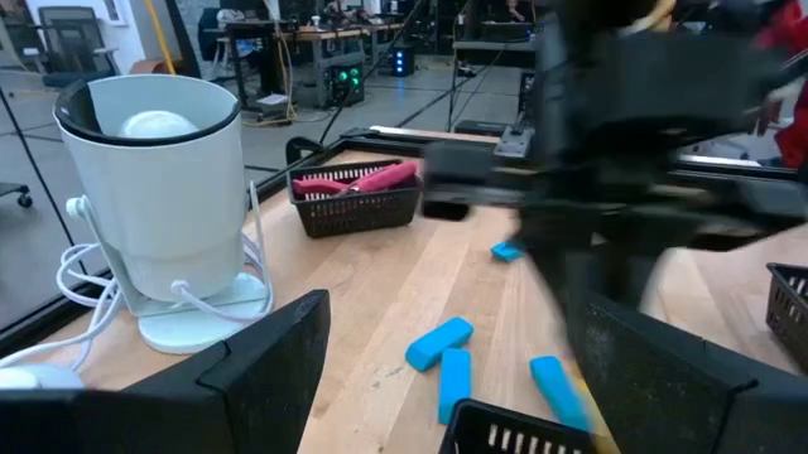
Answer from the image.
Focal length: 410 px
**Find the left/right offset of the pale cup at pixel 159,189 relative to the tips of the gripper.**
Left 6.7 inches.

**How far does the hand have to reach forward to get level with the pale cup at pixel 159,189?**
About 6.2 inches.

